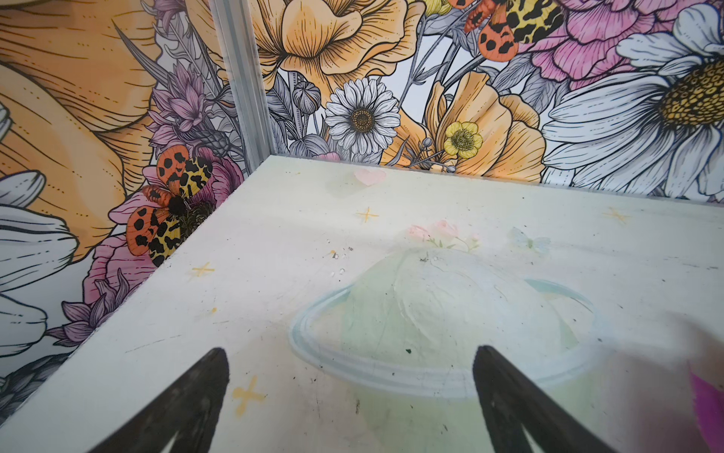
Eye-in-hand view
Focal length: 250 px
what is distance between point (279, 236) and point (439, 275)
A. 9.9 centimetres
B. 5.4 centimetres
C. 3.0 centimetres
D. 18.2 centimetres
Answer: D.
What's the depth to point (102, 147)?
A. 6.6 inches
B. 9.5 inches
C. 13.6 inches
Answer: B.
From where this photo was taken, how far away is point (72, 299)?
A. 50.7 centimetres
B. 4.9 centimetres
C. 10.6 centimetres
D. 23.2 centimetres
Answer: D.
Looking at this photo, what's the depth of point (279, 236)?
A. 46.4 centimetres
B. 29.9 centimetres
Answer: B.
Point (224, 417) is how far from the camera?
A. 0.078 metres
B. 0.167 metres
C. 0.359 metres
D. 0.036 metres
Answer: B.
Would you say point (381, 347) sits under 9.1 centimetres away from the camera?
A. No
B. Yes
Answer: A.
